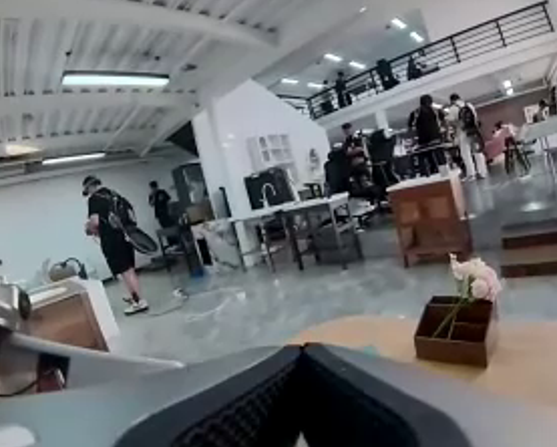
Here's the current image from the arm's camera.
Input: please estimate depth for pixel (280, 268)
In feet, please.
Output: 13.0 ft
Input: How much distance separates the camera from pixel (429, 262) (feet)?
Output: 8.5 ft
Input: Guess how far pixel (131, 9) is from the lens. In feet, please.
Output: 6.7 ft
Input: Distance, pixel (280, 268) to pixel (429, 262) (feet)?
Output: 6.4 ft
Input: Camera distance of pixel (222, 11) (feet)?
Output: 8.4 ft
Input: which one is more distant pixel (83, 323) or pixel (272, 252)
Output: pixel (272, 252)
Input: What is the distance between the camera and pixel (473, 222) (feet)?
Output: 8.2 ft
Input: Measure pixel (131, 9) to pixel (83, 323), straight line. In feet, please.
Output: 7.8 ft
